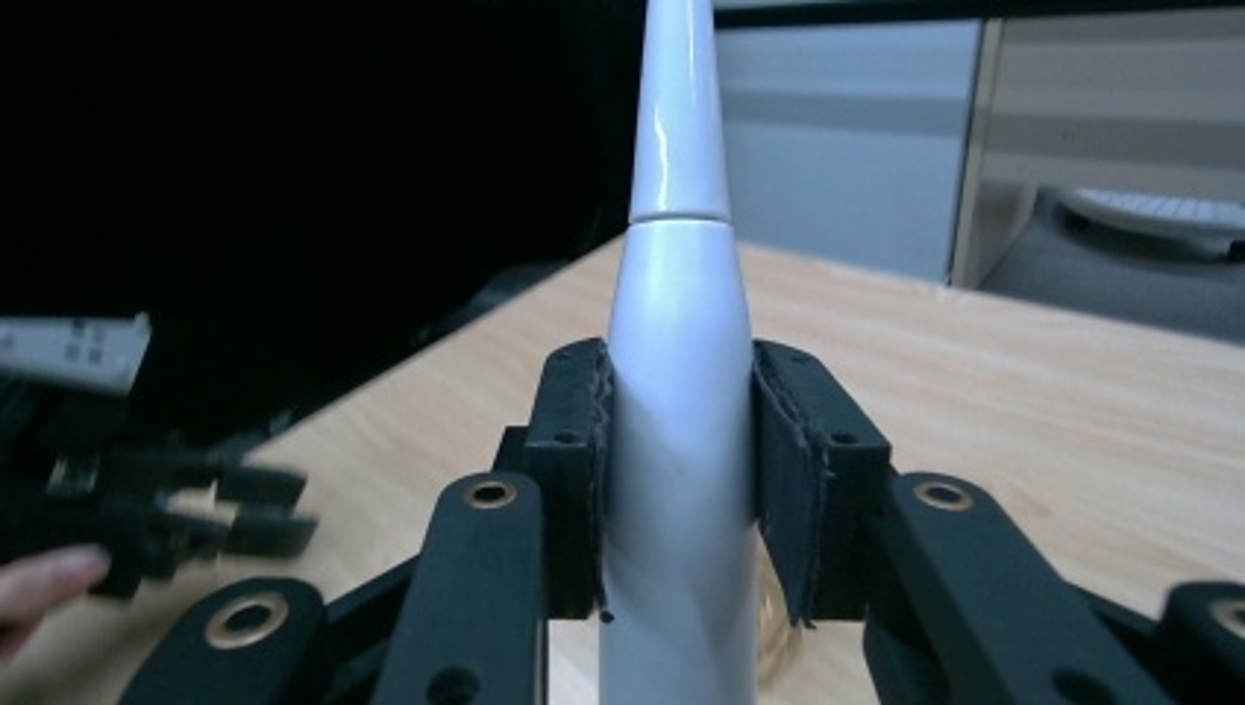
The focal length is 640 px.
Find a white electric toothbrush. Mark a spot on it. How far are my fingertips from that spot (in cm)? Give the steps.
Where the fingertips would meet: at (671, 389), depth ≈ 11.2 cm
White electric toothbrush: at (679, 530), depth ≈ 9.3 cm
Forward = object depth - fingertip depth = 9.3 - 11.2 = -1.9 cm
Right of the fingertips ≈ 0.0 cm
Down from the fingertips ≈ 1.9 cm
Distance = √(forward² + right² + down²) = √((-1.9)² + 0.0² + 1.9²) = 2.7 cm
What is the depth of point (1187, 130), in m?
1.07
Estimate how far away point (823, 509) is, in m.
0.07
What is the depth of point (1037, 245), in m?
1.70
